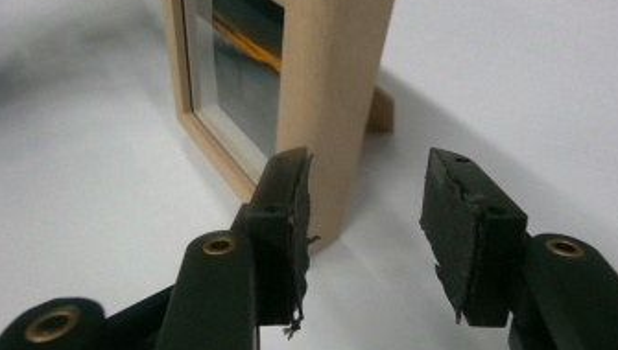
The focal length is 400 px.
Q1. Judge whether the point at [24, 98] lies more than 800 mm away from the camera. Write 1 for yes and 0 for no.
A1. 0

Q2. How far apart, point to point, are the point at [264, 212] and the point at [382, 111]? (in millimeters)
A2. 153 mm

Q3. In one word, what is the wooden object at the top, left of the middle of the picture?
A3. Frame

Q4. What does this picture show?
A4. A robot gripper with two worn black jaws is open in front of a light wooden frame standing on a white surface.

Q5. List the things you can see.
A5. A wooden picture frame, two black gripper jaws and a white surface.

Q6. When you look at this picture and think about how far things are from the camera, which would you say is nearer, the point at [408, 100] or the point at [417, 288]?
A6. the point at [417, 288]

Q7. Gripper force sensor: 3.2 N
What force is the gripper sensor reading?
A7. 3.2 N

